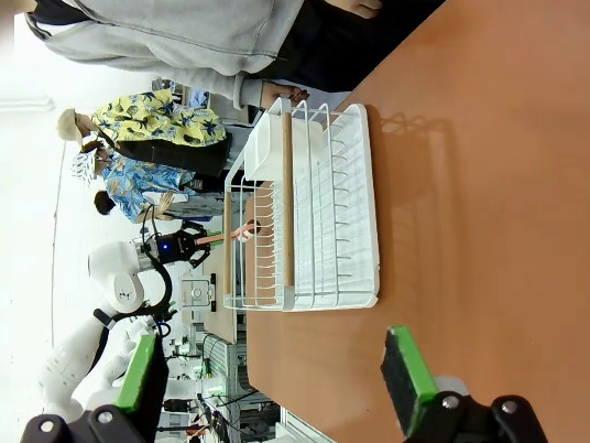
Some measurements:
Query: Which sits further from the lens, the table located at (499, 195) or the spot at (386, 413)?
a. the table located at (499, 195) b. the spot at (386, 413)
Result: b
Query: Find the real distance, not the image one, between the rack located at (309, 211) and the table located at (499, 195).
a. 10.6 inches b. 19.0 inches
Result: b
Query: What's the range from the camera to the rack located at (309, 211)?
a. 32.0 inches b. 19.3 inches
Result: a
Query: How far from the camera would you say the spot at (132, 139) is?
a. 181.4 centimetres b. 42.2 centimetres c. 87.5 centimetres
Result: a
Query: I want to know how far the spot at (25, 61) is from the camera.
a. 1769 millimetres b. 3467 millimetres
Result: b
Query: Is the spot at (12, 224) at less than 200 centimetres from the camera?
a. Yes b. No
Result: b
